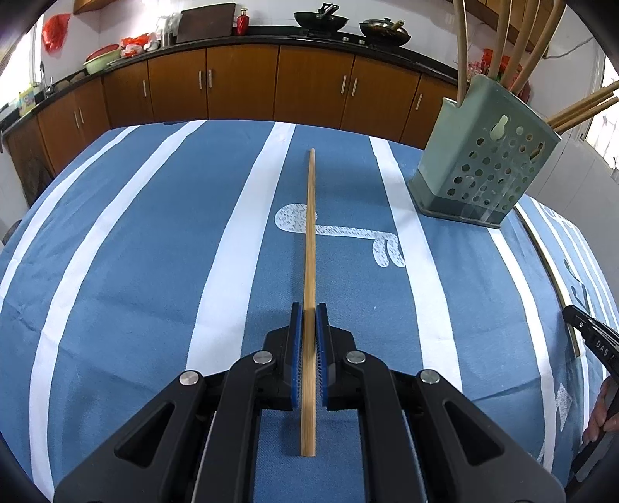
The picture puts the wooden chopstick at pixel column 309, row 240 at a depth of sixteen centimetres.
From the lens, the green perforated utensil holder at pixel column 485, row 170 is about sixteen centimetres away.
Of the surface at column 230, row 381 and the surface at column 260, row 157, the one in front from the camera's view is the surface at column 230, row 381.
